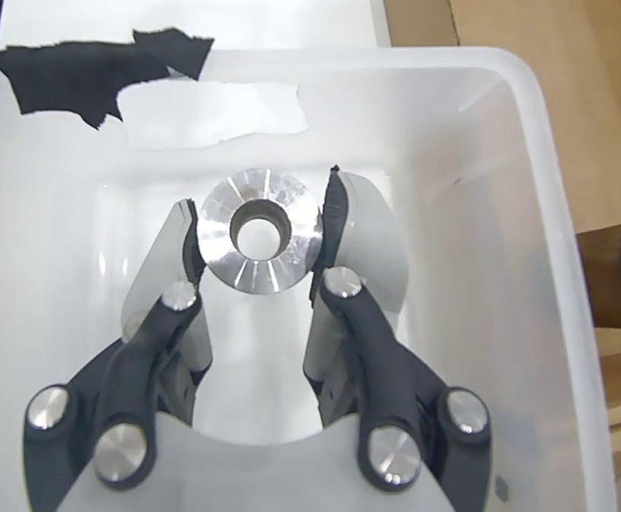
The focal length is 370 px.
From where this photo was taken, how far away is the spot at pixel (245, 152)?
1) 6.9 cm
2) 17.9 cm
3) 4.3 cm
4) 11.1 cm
2) 17.9 cm

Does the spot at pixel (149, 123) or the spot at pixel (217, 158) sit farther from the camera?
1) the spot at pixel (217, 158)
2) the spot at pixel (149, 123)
1) the spot at pixel (217, 158)

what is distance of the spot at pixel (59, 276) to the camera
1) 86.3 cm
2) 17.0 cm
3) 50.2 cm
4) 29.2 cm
2) 17.0 cm

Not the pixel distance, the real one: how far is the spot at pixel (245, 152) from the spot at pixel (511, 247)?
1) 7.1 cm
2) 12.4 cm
2) 12.4 cm

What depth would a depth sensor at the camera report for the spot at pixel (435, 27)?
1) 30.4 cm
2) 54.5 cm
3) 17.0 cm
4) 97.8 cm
3) 17.0 cm

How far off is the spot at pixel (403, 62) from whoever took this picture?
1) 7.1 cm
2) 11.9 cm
2) 11.9 cm

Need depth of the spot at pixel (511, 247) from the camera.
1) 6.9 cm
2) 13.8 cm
2) 13.8 cm

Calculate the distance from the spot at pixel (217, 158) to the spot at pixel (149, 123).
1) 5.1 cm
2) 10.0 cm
1) 5.1 cm

